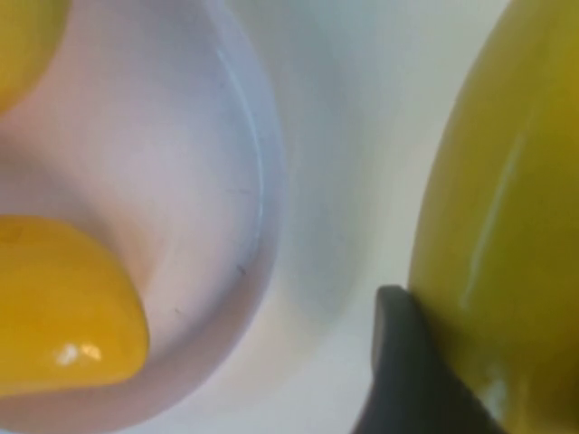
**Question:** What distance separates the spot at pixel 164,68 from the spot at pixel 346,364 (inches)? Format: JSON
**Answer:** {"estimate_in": 5}

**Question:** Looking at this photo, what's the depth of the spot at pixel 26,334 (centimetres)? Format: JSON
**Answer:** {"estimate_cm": 17}

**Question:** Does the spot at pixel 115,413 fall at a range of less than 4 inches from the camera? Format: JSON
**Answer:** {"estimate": false}

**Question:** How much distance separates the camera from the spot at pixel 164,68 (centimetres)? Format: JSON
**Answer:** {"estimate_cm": 20}

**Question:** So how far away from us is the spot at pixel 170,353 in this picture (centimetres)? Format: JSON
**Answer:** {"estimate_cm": 22}

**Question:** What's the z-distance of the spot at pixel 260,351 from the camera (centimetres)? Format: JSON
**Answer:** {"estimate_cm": 22}

